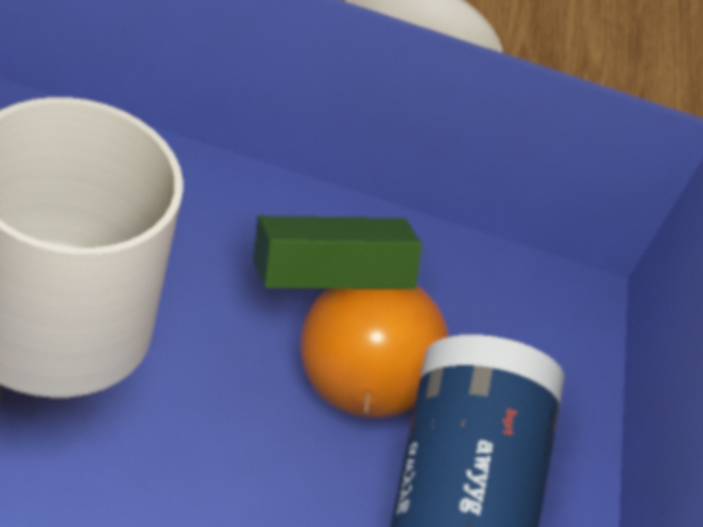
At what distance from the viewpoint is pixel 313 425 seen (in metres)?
1.238

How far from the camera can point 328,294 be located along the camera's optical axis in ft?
4.012

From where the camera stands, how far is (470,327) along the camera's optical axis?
1318 millimetres

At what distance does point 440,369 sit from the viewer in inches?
45.77

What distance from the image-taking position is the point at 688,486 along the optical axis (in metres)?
1.177

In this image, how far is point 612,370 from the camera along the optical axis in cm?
133.2

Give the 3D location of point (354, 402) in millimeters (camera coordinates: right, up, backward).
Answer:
(1, -67, -1218)

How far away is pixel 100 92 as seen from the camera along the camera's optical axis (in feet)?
4.348

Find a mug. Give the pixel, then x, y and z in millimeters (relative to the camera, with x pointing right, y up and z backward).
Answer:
(60, 199), at (-129, 29, -1118)

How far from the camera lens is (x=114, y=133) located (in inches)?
42.74

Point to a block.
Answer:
(337, 253)

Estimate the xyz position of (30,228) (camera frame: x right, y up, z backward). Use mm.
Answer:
(-143, 16, -1128)
